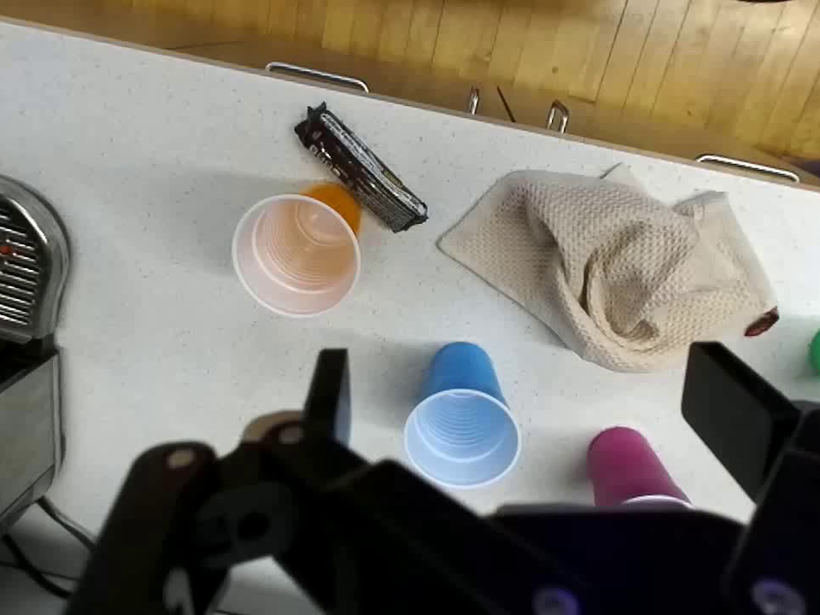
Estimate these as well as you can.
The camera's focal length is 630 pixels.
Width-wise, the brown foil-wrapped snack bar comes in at 3.4cm.
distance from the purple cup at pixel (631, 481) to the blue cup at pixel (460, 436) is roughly 15.4cm
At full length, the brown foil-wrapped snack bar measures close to 12.0cm.
